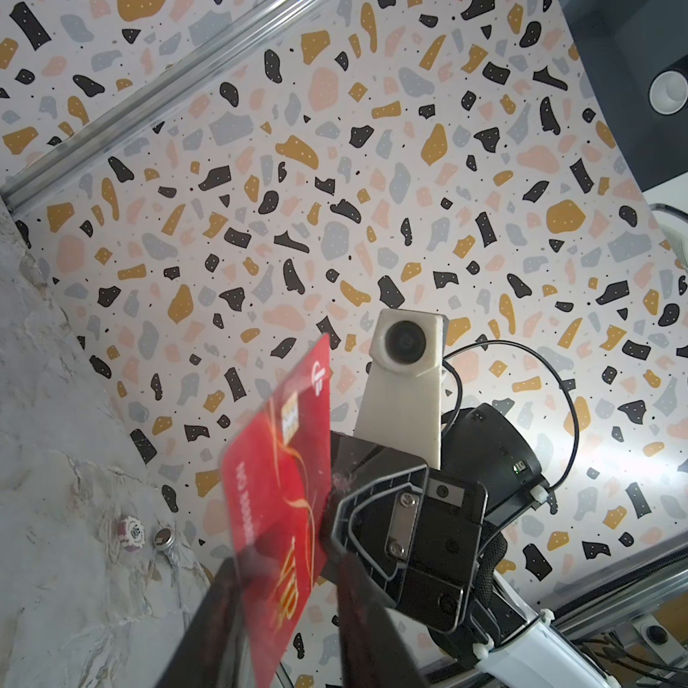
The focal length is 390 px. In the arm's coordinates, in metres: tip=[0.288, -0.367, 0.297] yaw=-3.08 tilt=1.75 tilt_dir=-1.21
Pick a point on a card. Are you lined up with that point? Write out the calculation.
Card: at (284, 488)
Going straight down, the gripper lands at: (274, 586)
Gap right in the picture ≈ -0.017 m (as if seen from straight overhead; perspective puts the point's pixel right of the landing spot)
Gap up in the picture ≈ 0.005 m
Picture right, in the arm's axes = (cos(yaw), sin(yaw)) = (cos(-3.08), sin(-3.08)) = (-0.998, -0.062)
Picture up, in the arm's axes = (-sin(yaw), cos(yaw)) = (0.062, -0.998)
Move = gap right * picture right + gap up * picture up = -0.017 * (-0.998, -0.062) + 0.005 * (0.062, -0.998) = (0.017, -0.004) m
Goal = tip + move = (0.288, -0.367) + (0.017, -0.004) = (0.305, -0.371) m
Distance to move = sqrt(0.017^2 + (-0.004)^2) = 0.017 m
Lined up (within 0.02 m)? 0.017 < 0.02, so yes
